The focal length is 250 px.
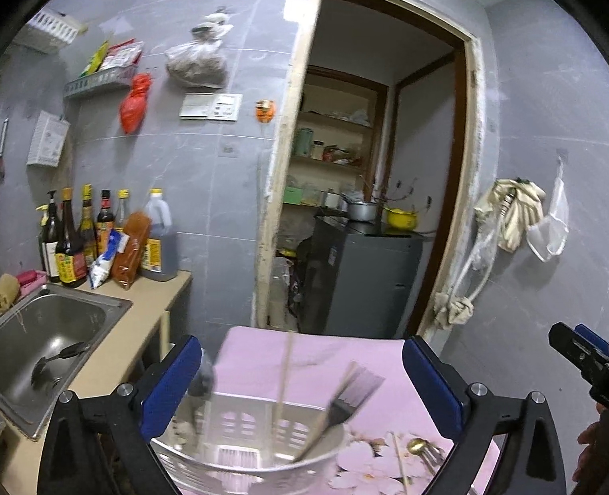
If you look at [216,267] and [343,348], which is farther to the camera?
[216,267]

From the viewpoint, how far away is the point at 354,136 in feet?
6.43

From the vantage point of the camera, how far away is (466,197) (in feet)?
2.57

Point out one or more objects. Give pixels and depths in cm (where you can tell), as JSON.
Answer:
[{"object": "dark fork", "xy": [342, 404]}, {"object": "chopstick", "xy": [401, 468], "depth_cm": 20.6}, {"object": "grey spoon", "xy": [202, 384]}, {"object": "white slotted utensil basket", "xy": [242, 460], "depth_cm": 19.4}, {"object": "steel sink", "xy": [38, 340]}, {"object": "pink flowered table cloth", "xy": [314, 356], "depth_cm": 43.0}]

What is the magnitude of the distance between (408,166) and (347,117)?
0.72m

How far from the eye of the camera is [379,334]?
1.34m

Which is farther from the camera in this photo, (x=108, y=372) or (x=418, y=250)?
(x=418, y=250)

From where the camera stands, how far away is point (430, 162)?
1.26 meters

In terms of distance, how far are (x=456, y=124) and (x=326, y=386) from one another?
106.9cm

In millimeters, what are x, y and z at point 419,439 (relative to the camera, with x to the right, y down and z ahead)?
(172, 277, 250)

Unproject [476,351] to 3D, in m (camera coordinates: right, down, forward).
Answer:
(0.683, 0.394, 0.733)

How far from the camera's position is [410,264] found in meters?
1.25

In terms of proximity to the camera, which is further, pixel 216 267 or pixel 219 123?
pixel 216 267

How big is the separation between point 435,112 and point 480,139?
60.8cm

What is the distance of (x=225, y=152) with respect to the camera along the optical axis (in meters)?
0.63

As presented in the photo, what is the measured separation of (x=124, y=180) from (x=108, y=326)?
0.46 meters

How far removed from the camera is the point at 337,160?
1.94 metres

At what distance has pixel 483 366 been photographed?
674 millimetres
